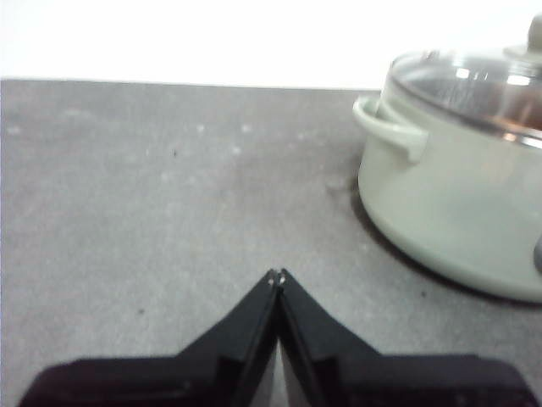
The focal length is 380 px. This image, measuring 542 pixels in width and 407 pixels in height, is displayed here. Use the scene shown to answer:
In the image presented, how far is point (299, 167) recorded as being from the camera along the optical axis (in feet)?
1.545

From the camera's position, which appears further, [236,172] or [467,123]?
[236,172]

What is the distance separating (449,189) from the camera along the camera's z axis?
0.898 feet

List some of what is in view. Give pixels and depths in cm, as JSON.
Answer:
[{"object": "pot", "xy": [457, 195], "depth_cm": 27.0}]

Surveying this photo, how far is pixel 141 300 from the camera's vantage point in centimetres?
28.2

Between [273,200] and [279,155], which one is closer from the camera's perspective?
[273,200]

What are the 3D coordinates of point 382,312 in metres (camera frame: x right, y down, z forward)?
(0.080, 0.082, 0.292)

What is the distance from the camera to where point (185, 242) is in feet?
1.111

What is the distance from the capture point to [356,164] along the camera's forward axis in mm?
487

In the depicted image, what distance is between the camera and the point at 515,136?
238 mm

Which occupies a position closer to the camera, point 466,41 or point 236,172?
point 236,172

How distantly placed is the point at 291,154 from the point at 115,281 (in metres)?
0.277

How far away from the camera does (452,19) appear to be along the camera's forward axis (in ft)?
2.323

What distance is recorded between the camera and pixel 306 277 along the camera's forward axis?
31.5 centimetres

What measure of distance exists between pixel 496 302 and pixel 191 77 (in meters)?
0.596

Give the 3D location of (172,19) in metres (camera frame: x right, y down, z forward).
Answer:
(-0.174, -0.306, 0.640)

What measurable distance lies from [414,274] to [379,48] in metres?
0.533

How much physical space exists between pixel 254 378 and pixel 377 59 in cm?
74.7
